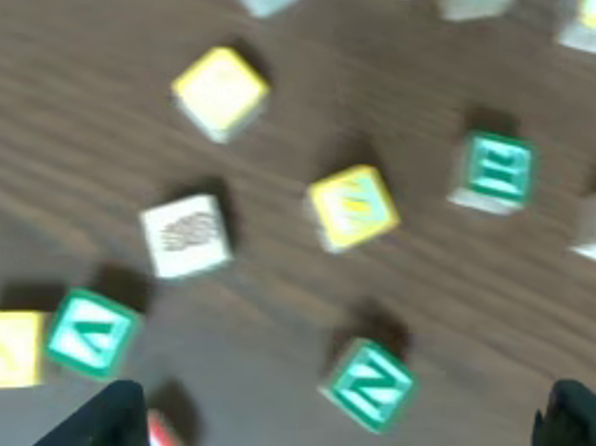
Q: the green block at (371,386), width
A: Just about 3.3 cm.
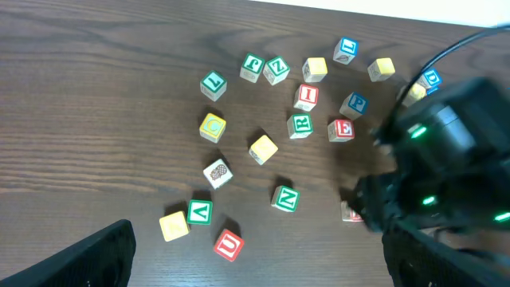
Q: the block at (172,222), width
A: Just about 3.0 cm.
